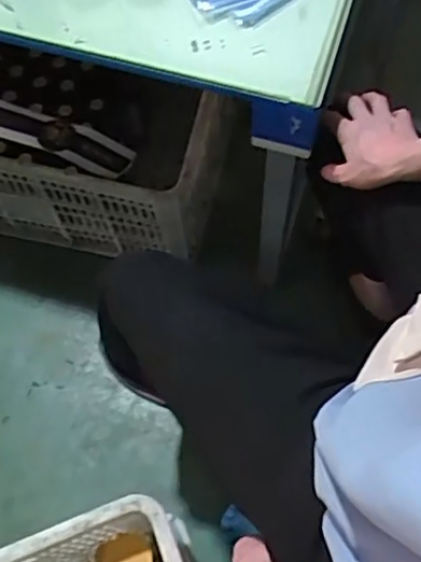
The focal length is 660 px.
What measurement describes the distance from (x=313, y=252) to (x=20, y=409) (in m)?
0.58

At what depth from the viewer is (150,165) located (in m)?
1.29

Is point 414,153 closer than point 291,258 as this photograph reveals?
Yes

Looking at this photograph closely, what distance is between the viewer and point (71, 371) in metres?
1.17

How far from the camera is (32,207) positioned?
113.7cm

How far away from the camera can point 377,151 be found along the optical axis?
0.70 metres

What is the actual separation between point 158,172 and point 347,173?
64.0cm

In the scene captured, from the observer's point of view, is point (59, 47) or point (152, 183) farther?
point (152, 183)

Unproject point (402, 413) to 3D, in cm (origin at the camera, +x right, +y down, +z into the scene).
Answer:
(11.8, 8.2, 40.7)

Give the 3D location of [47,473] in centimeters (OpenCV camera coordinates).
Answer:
(-26.9, 31.7, 111.2)

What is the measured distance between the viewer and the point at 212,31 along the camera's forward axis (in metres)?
0.70

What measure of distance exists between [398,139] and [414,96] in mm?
751

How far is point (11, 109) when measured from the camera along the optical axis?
42.87 inches

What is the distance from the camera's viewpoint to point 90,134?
1.09m

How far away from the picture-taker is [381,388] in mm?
479

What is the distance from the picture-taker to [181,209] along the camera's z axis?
1.05 metres

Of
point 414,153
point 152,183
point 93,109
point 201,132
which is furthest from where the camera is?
point 152,183

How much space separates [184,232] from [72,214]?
196 millimetres

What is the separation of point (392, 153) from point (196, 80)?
0.725 feet

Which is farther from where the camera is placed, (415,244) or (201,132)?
(201,132)

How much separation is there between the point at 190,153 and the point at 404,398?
0.65 metres

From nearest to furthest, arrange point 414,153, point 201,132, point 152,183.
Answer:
point 414,153 → point 201,132 → point 152,183

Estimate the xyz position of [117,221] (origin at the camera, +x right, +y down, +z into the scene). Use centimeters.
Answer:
(-15.7, -10.2, 112.2)
